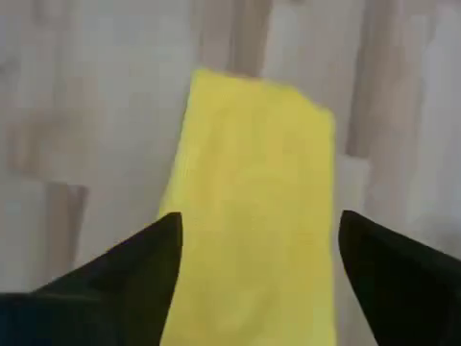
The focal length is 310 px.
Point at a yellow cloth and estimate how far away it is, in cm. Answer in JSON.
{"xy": [250, 191], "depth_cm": 19.6}
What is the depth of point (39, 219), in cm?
17.1
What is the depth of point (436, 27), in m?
0.238
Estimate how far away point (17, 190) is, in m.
0.168
